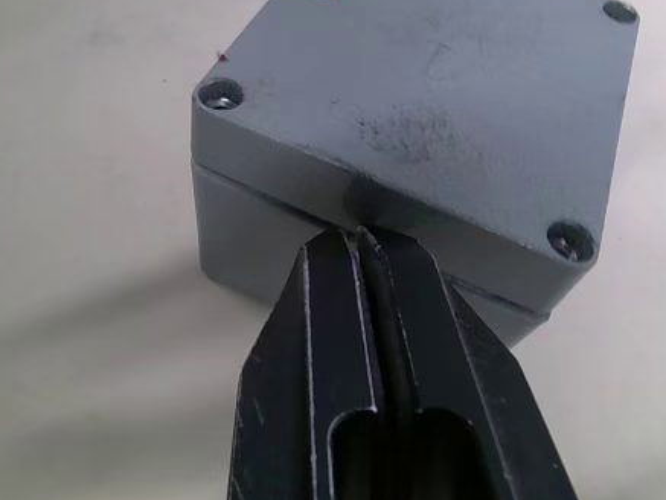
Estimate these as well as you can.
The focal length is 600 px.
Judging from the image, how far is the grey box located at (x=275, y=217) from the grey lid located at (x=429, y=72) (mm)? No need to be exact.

38 mm

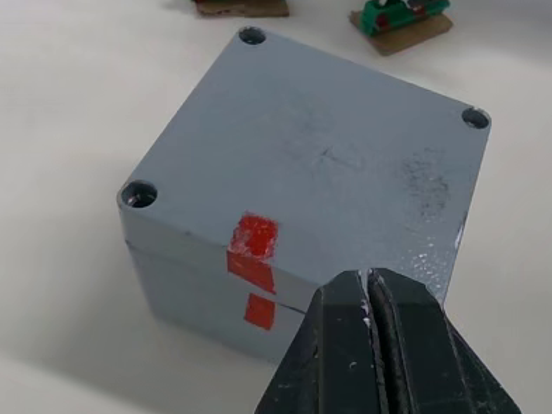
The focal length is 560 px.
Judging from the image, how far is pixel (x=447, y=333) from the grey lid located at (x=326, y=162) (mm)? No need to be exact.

70 mm

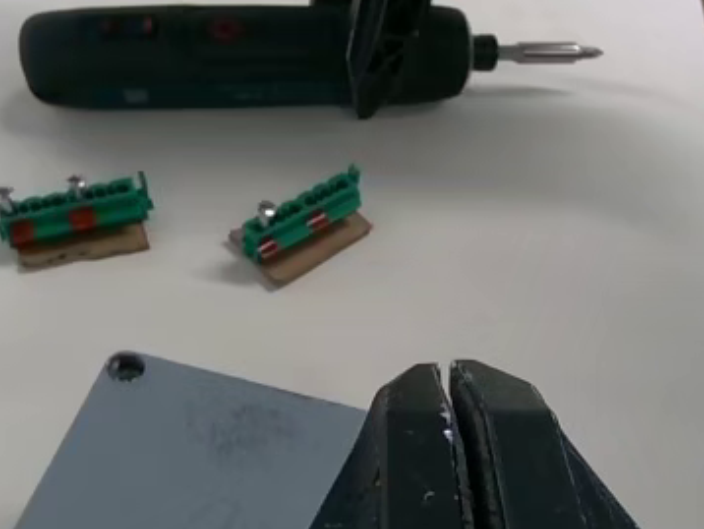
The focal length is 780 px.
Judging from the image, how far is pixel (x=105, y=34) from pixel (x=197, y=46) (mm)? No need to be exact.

33 mm

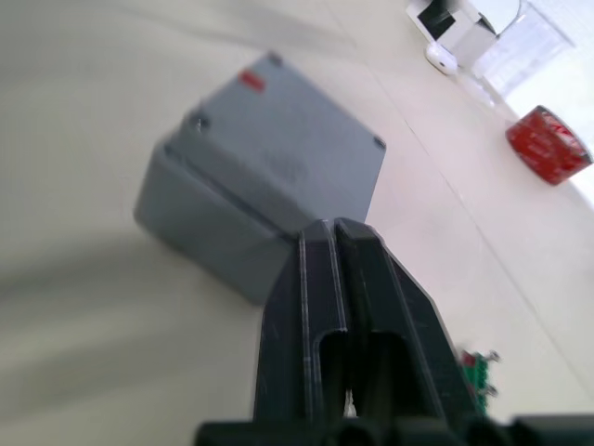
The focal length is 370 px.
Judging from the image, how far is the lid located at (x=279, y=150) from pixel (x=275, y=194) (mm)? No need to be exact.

20 mm

